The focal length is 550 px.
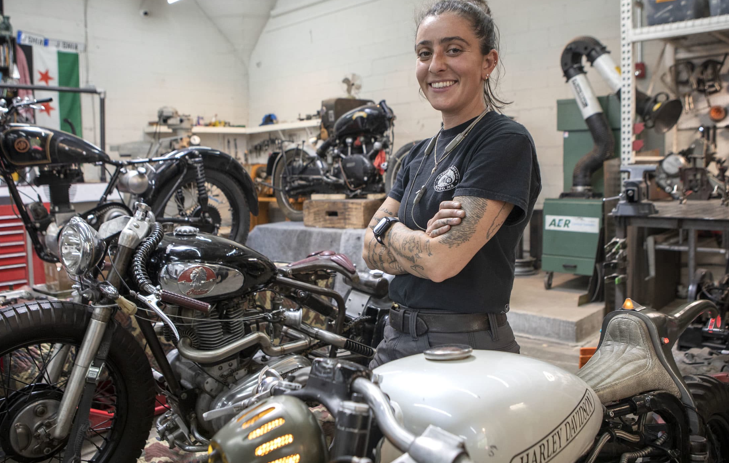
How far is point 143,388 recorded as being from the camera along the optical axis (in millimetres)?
1740

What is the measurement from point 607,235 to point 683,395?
3.10 m

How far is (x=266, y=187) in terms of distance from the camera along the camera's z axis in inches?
260

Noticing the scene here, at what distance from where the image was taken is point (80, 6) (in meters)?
7.61

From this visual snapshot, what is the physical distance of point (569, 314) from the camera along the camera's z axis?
350 centimetres

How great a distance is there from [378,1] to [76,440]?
669 cm

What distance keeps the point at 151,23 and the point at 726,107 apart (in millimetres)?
7571

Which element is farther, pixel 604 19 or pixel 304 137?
pixel 304 137

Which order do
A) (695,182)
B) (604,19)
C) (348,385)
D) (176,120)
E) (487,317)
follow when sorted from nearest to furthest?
(348,385) < (487,317) < (695,182) < (604,19) < (176,120)

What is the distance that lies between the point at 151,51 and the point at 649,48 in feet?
22.3

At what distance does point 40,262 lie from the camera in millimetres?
4025

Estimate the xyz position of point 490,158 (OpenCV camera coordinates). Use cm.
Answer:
(25, -14, 108)

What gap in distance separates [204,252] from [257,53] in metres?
8.03

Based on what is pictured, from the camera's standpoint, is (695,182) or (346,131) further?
(346,131)

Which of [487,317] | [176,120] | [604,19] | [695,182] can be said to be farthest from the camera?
[176,120]

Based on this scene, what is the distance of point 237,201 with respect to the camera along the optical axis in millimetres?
3701

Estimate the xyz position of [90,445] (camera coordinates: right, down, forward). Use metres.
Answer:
(-1.14, 0.89, 2.29)

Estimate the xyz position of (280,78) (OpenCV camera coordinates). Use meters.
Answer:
(-1.33, -2.42, 8.68)

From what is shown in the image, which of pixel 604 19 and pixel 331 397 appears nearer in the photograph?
pixel 331 397

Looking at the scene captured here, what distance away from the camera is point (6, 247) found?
3.81 metres

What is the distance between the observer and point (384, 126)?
475 cm

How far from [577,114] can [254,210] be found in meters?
2.86

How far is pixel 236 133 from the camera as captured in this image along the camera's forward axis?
853cm
